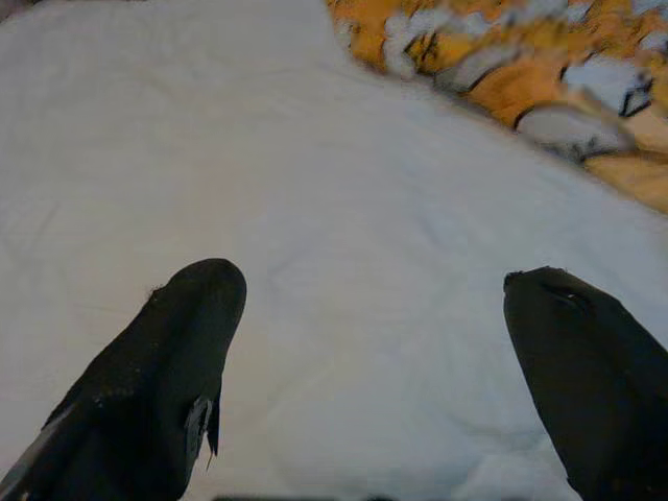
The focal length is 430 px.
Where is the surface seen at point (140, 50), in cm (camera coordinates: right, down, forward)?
(-35.0, -35.1, 73.3)

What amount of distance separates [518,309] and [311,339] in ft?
0.764

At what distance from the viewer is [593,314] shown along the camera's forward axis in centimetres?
7.3

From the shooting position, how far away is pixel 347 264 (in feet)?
1.192

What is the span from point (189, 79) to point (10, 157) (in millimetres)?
263

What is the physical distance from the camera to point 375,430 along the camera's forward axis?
0.275 m

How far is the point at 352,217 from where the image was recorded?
1.332 feet

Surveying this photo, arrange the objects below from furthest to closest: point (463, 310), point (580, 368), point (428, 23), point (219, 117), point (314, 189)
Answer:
point (428, 23) > point (219, 117) > point (314, 189) > point (463, 310) > point (580, 368)

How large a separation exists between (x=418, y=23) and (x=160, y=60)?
0.452 metres

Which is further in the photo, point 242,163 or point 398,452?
point 242,163

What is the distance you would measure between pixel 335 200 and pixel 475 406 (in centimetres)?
22.9

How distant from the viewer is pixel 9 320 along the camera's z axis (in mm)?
324

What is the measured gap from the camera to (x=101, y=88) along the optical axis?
2.054 ft

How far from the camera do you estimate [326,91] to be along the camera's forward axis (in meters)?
0.599

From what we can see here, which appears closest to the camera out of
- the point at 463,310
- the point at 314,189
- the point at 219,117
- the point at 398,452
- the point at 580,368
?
the point at 580,368

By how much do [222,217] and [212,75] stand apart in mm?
347

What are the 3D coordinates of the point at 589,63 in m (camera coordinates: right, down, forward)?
(0.287, -0.218, 0.488)

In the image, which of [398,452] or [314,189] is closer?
[398,452]

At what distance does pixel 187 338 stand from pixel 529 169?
453 millimetres

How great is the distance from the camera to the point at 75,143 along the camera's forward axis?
51.3cm

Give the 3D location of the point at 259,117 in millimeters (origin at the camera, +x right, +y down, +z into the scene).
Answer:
(-106, -175, 550)

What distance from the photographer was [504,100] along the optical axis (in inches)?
19.46

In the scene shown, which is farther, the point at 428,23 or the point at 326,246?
the point at 428,23
